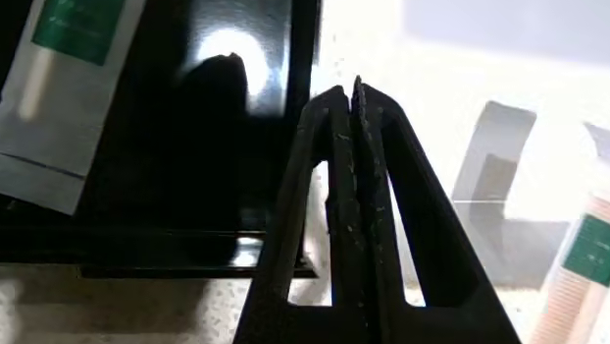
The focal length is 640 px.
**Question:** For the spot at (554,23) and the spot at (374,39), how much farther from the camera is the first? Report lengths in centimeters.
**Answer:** 17.2

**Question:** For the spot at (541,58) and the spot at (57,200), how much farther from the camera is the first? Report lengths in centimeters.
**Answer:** 20.8

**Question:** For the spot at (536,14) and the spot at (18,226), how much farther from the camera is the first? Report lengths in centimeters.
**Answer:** 20.3

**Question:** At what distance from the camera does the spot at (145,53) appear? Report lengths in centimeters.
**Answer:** 25.2

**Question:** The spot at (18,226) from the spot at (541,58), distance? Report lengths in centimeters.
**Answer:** 36.7

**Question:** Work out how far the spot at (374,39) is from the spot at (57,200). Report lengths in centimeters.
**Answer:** 15.0

